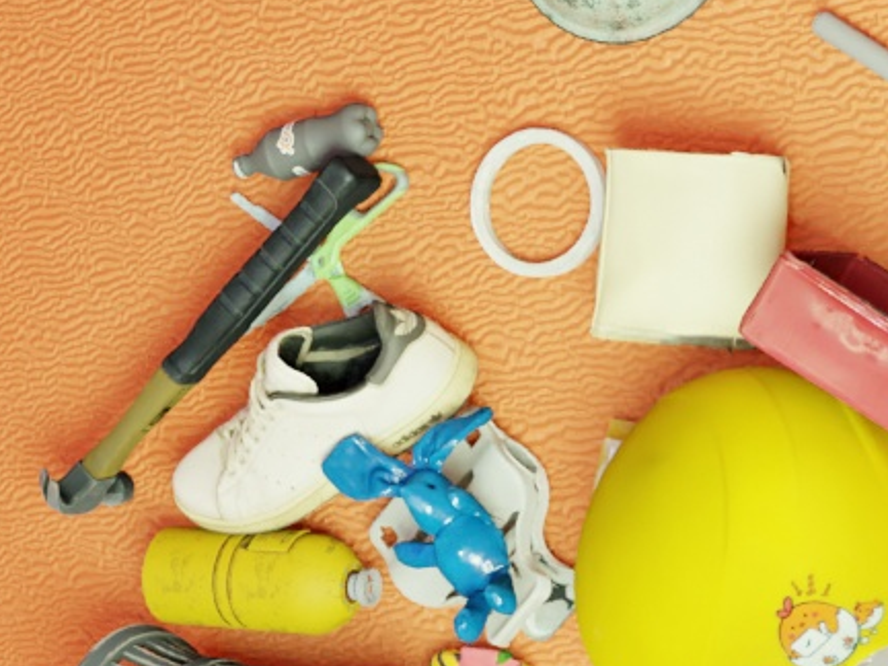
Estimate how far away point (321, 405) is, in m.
1.195
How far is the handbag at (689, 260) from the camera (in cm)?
112.6
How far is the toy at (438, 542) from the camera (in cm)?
116.8
